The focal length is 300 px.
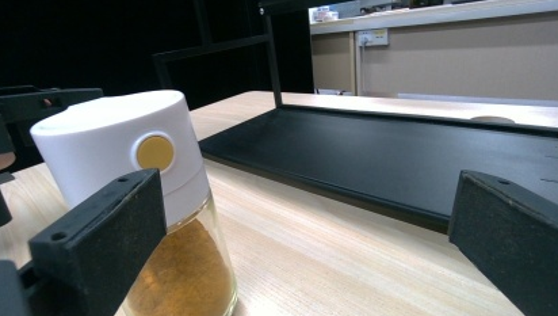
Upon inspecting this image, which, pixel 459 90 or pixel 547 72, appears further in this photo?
pixel 459 90

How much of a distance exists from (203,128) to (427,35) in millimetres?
1405

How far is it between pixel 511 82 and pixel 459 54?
25.5cm

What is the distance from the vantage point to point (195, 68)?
60.91 inches

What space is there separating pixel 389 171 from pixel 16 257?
0.361 meters

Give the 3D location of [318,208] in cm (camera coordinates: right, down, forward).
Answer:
(3.6, 4.5, 26.7)

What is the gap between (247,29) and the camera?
1.600 m

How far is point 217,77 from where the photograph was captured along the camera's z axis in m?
1.649

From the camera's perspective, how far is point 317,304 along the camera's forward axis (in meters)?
0.177

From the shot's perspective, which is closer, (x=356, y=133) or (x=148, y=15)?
(x=356, y=133)

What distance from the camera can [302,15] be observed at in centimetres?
140.0

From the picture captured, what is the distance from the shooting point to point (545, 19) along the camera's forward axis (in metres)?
1.195

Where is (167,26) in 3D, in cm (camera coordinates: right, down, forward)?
(-54.2, -63.8, 142.0)

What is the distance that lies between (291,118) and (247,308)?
0.356 meters

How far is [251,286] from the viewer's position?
7.74 inches

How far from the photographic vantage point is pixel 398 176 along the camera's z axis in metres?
0.288

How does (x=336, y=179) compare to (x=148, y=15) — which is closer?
(x=336, y=179)
